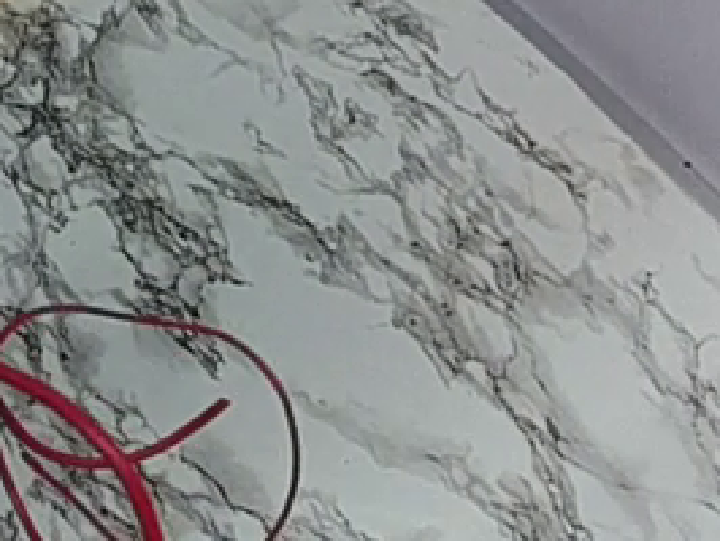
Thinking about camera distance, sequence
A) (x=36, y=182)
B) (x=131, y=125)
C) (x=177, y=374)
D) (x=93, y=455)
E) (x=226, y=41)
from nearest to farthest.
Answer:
1. (x=93, y=455)
2. (x=177, y=374)
3. (x=36, y=182)
4. (x=131, y=125)
5. (x=226, y=41)

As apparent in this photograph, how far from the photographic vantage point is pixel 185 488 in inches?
17.11

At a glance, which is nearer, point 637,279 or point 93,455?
point 93,455

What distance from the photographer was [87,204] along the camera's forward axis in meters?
0.506

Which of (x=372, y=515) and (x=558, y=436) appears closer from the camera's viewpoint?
(x=372, y=515)

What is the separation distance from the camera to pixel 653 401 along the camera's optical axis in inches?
19.89

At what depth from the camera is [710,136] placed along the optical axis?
593mm

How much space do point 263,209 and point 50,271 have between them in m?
0.125

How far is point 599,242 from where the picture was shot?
55.6 centimetres

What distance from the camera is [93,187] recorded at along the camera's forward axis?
0.512m

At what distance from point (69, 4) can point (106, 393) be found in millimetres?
283

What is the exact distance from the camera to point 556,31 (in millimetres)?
651

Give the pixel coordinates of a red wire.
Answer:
(41, 393)

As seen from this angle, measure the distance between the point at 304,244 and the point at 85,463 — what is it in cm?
17.2

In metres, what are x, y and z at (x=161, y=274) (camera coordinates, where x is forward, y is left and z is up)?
(0.492, 0.106, -0.003)

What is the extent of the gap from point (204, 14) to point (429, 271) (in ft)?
0.769

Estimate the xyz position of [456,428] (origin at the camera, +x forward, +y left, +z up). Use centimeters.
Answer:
(47.8, -5.1, -8.1)

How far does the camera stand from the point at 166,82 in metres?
0.561
